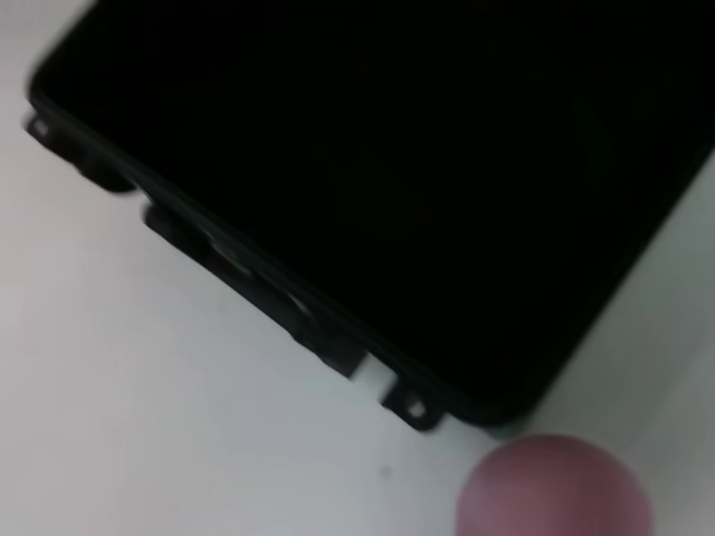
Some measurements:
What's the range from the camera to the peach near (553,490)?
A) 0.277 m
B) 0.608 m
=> A) 0.277 m
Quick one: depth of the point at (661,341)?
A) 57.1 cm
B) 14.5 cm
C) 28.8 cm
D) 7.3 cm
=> C) 28.8 cm
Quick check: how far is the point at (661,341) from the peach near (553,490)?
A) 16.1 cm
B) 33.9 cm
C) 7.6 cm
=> C) 7.6 cm
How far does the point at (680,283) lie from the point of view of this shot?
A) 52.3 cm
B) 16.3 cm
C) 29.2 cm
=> C) 29.2 cm
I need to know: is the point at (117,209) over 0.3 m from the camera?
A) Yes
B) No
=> A) Yes
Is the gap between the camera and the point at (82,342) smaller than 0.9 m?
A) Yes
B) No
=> A) Yes
